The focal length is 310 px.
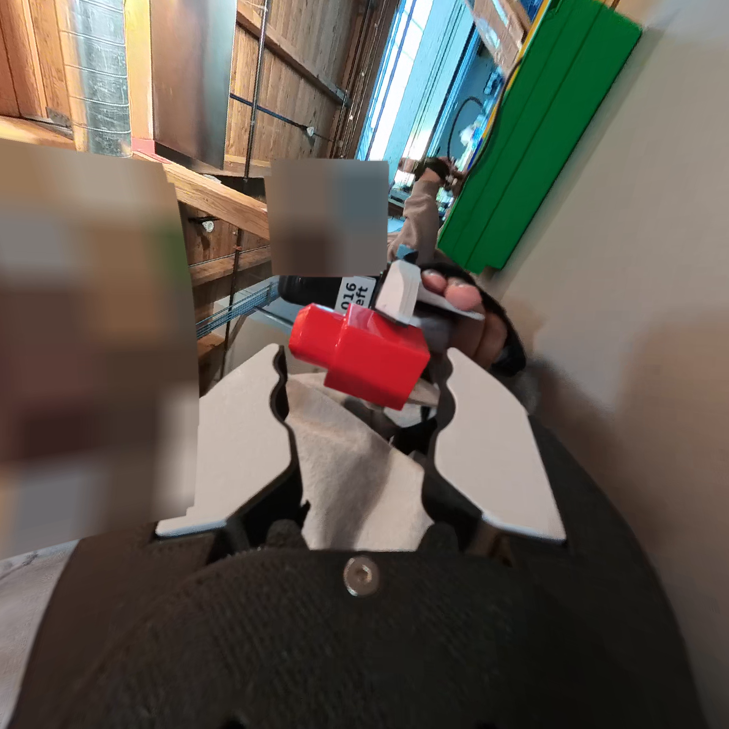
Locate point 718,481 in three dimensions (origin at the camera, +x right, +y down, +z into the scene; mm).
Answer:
(109, 36, 94)

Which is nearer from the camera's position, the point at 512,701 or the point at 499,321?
the point at 512,701

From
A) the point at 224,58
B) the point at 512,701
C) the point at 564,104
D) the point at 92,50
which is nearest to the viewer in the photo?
the point at 512,701

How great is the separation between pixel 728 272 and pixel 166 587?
0.203 metres

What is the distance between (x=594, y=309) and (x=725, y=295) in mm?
78

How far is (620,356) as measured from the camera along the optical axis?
0.154 meters

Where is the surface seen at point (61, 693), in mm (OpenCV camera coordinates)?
(-41, 44, 41)

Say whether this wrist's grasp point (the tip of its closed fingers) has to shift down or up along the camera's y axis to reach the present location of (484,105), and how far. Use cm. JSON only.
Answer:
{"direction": "up", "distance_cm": 395.8}

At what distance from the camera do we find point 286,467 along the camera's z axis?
7.3 cm

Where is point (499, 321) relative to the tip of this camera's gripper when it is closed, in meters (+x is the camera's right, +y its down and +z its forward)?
(0.099, -0.025, 0.077)

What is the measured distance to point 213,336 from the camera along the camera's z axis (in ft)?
15.674

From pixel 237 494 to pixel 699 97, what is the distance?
1.055 ft

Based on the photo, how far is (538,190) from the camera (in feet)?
1.303

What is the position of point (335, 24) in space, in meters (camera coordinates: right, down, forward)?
(-0.424, -4.899, 4.407)

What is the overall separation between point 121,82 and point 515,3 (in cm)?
190.1

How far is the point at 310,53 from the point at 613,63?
559.1 cm

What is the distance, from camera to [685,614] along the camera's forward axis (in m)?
0.088

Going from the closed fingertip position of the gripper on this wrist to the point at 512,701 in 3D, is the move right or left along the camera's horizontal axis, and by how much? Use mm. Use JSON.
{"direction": "right", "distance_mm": 19}

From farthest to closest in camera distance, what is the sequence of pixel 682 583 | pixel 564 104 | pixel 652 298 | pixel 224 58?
1. pixel 224 58
2. pixel 564 104
3. pixel 652 298
4. pixel 682 583

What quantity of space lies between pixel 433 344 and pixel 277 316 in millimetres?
4616

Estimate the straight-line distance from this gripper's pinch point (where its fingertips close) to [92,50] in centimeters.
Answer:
237.6

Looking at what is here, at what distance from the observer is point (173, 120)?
2055 mm

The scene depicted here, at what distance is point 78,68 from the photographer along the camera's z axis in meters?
1.470

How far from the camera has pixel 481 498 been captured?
67 mm

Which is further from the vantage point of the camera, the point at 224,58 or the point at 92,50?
the point at 224,58

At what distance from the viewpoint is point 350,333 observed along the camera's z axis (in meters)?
0.122
